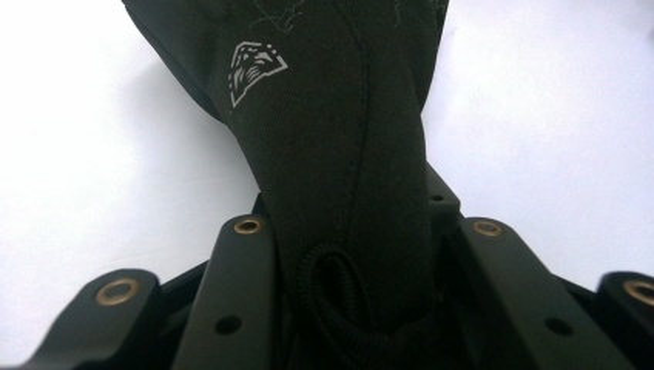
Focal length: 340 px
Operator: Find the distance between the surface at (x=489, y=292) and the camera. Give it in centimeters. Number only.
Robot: 6.0
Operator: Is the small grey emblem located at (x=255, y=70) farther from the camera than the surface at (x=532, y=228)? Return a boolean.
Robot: False
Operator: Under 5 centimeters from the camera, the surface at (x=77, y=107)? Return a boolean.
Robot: False
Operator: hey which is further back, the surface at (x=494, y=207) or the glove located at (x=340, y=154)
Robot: surface at (x=494, y=207)
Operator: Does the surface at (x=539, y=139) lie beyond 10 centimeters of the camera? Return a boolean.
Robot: True
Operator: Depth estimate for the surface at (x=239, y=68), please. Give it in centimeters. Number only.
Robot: 8.0
